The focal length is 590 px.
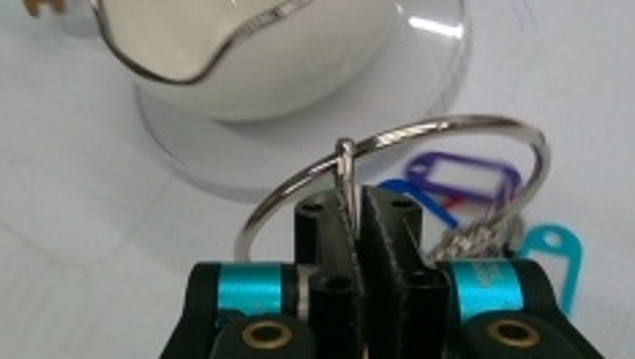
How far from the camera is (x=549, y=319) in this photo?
78 millimetres

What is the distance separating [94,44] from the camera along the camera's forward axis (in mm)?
348

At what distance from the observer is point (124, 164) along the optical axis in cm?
29.9

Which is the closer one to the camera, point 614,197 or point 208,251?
point 614,197

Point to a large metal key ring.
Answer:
(396, 164)

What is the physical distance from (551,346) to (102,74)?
1.034 ft

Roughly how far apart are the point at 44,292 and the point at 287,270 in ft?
0.751

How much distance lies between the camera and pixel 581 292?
21.7cm

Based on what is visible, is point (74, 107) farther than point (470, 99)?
Yes

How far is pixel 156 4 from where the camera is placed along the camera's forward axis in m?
0.273

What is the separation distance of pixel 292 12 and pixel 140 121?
0.147 meters

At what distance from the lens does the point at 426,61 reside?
0.265 metres

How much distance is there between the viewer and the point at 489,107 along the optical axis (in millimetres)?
262

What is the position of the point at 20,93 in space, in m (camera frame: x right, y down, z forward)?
(-0.176, -0.051, 0.345)

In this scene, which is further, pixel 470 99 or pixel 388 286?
pixel 470 99

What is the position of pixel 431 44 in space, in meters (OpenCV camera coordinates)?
(0.050, -0.059, 0.268)

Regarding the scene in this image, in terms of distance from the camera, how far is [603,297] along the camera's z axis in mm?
214

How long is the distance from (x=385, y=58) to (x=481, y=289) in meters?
0.201
